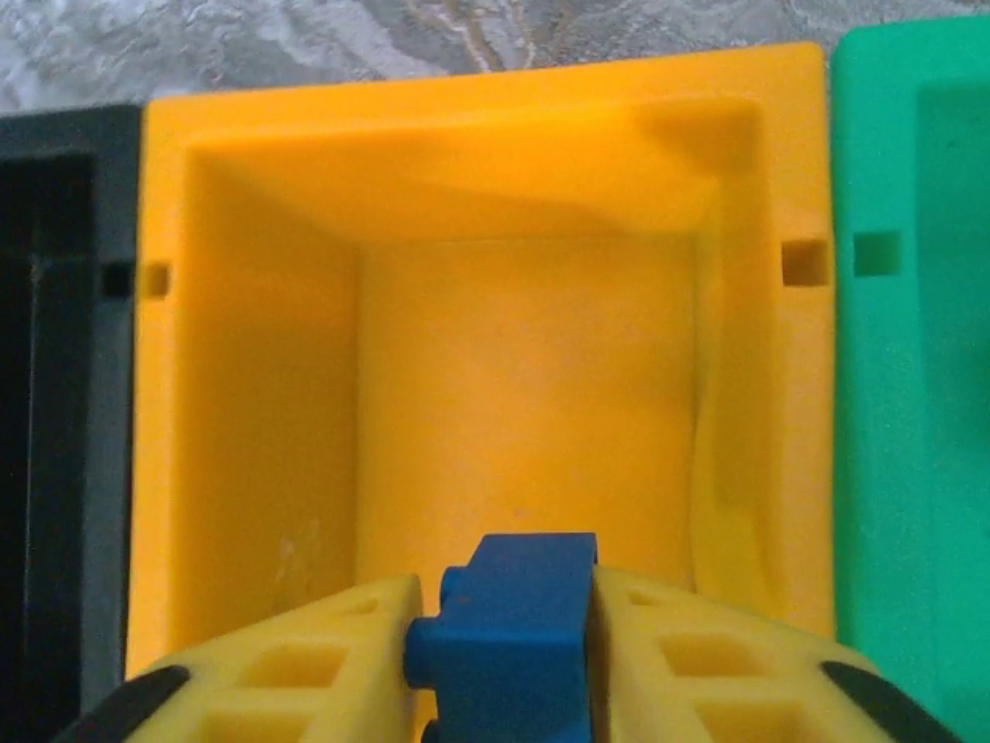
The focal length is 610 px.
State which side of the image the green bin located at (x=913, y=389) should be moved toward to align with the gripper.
left

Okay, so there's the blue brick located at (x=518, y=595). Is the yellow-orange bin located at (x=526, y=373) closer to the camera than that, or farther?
farther

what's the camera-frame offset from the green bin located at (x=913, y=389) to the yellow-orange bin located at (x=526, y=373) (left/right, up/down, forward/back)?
left: 5.2 centimetres, up: 0.2 centimetres and forward: 8.7 centimetres

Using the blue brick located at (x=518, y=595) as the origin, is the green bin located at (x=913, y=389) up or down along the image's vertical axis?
up

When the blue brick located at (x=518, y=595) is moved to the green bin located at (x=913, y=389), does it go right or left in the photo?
right

